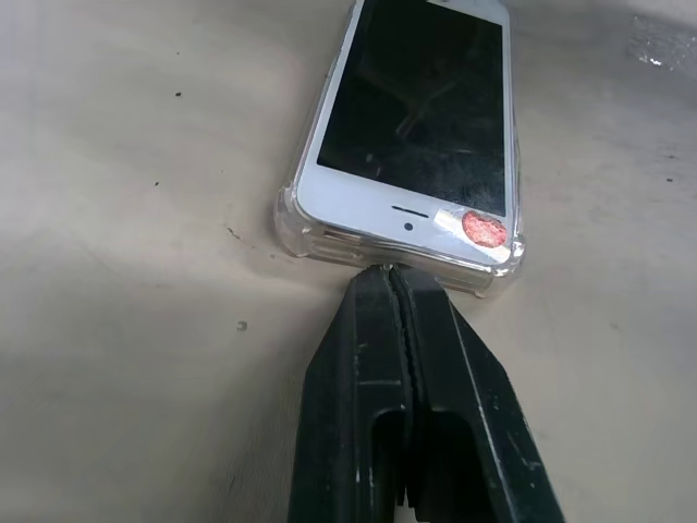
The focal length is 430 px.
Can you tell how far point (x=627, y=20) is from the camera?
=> approximately 19.3cm
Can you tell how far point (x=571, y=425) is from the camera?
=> approximately 9.5cm
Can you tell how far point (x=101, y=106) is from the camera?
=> approximately 11.5cm
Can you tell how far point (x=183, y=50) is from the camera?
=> approximately 12.9cm
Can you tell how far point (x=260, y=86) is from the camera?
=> approximately 12.8cm
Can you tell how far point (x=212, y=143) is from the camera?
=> approximately 11.6cm
